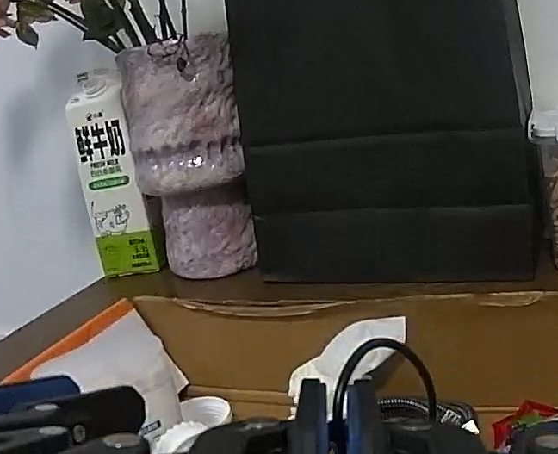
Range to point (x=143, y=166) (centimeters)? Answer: 62.5 cm, roughly.
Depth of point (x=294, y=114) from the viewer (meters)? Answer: Depth: 0.553 m.
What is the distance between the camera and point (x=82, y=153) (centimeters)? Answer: That's 68.5 cm.
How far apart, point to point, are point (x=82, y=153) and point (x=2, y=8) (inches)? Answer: The distance is about 7.4 in.
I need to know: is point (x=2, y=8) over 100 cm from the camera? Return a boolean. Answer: False
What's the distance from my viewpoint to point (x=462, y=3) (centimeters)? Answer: 45.7 cm.
